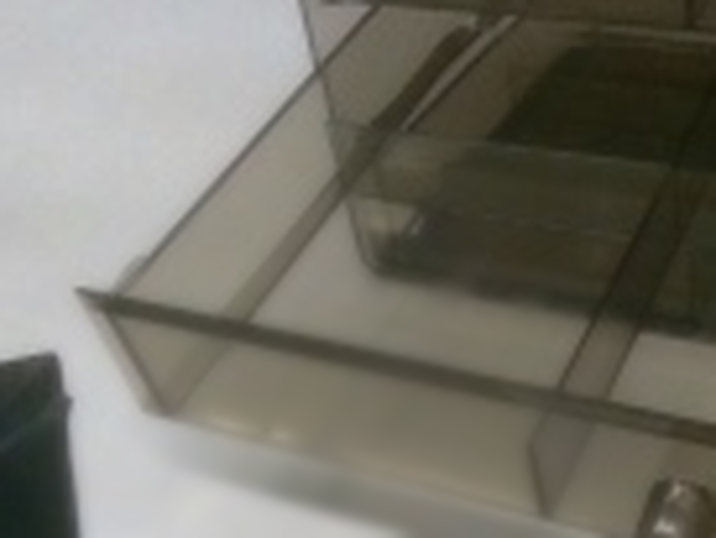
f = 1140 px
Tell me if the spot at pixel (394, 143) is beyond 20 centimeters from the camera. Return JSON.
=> {"result": true}
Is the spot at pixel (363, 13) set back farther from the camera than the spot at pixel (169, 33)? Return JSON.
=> {"result": false}
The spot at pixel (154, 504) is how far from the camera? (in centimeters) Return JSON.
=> {"result_cm": 23.1}
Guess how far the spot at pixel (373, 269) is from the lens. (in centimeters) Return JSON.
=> {"result_cm": 27.3}
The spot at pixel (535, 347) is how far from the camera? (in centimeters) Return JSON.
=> {"result_cm": 24.4}
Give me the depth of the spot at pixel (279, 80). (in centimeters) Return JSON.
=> {"result_cm": 37.2}
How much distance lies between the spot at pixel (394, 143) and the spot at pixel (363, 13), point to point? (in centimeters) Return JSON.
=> {"result_cm": 2.9}
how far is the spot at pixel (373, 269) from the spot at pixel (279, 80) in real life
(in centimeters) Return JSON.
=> {"result_cm": 11.8}
